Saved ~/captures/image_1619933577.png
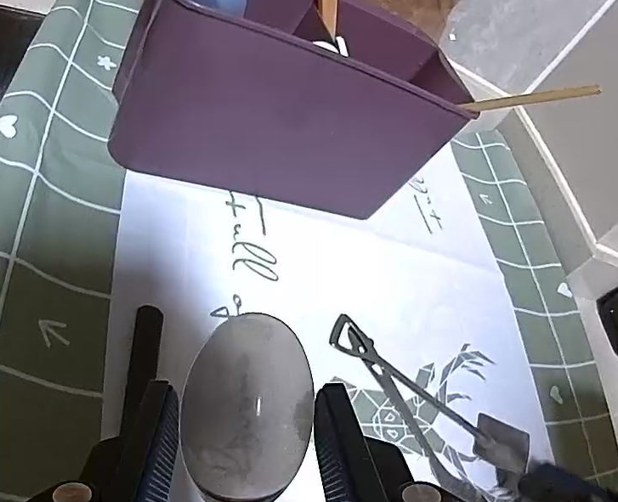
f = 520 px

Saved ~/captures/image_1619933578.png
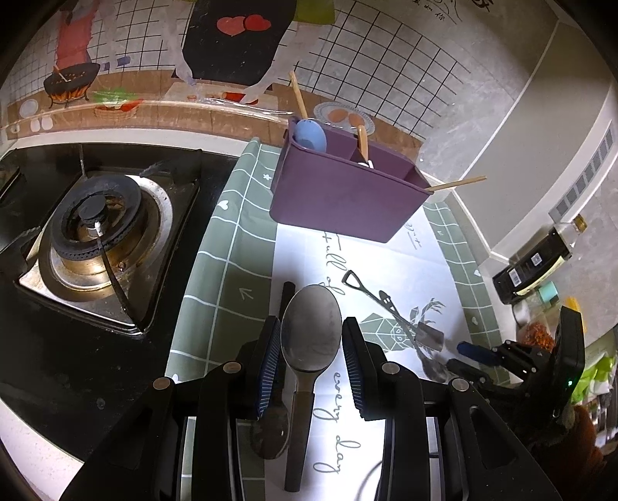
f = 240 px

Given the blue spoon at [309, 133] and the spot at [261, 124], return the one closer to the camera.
blue spoon at [309, 133]
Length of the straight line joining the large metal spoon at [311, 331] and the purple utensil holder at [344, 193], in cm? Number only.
17.8
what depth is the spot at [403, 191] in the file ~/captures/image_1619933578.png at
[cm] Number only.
25.5
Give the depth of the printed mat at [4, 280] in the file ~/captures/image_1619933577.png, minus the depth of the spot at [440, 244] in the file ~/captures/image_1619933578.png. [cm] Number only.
-22.0
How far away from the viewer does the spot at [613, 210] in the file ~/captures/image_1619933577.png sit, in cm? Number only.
42.3
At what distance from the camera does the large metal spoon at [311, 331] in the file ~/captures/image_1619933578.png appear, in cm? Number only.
12.2
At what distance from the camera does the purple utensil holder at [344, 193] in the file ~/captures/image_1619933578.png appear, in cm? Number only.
25.4
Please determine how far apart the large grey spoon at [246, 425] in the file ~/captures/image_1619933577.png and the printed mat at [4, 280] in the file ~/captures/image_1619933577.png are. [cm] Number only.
12.7
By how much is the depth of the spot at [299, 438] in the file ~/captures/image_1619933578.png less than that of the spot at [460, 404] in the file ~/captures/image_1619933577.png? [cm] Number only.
20.1
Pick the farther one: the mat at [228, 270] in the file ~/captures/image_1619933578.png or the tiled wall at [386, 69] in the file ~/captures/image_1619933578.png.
tiled wall
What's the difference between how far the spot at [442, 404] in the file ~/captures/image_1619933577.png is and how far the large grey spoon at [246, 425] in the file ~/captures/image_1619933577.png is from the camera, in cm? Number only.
17.4
